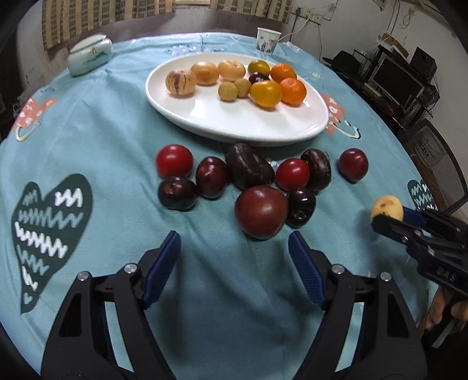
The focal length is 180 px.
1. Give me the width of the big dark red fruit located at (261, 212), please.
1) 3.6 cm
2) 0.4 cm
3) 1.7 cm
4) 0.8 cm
1) 3.6 cm
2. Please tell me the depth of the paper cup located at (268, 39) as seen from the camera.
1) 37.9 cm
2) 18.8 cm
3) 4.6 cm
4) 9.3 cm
1) 37.9 cm
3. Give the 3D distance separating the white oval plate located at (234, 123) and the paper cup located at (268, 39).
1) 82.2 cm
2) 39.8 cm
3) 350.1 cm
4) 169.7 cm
2) 39.8 cm
